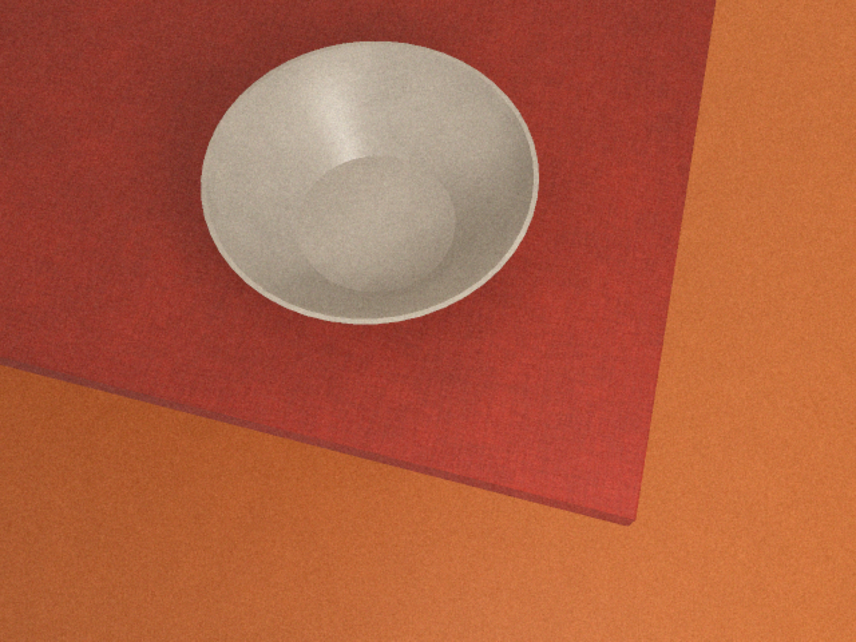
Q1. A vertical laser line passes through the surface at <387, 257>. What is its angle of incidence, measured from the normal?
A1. 0°

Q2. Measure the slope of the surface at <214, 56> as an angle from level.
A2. 0°

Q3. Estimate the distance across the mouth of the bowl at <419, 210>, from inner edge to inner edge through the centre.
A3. 0.247 metres

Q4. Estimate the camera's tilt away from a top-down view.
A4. 24°

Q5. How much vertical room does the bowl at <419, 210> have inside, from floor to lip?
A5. 0.073 metres

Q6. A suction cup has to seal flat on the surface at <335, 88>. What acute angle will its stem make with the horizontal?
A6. 37°

